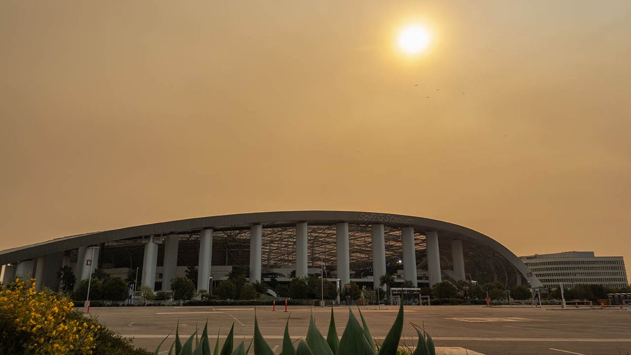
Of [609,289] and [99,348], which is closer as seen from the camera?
[99,348]

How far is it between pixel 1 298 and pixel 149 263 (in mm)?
78938

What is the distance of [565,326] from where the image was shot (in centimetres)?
2216

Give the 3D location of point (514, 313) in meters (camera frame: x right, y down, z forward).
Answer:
(17.08, 11.72, 35.94)

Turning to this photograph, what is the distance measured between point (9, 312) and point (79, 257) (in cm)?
8387

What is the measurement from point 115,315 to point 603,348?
31.4m

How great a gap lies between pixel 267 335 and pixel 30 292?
12.1m

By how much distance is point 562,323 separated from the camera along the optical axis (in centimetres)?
2453

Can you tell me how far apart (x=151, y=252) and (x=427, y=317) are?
63.1m

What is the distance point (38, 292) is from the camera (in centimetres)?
732

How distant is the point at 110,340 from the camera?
8727 mm

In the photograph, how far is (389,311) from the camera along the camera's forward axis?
44344mm

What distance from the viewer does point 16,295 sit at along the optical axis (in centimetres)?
634

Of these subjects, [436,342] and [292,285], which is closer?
[436,342]

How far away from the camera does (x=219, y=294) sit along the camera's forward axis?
66875mm

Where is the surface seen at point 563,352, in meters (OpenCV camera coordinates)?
(7.45, 5.25, 12.52)

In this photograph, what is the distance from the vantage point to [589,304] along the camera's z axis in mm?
61562

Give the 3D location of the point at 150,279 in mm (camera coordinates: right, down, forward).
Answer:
(-30838, 18985, 78125)

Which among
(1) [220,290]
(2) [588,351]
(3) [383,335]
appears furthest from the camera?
(1) [220,290]

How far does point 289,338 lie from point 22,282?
742 cm

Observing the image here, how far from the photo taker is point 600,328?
66.8 feet

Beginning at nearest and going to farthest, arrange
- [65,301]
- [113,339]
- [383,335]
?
[65,301]
[113,339]
[383,335]
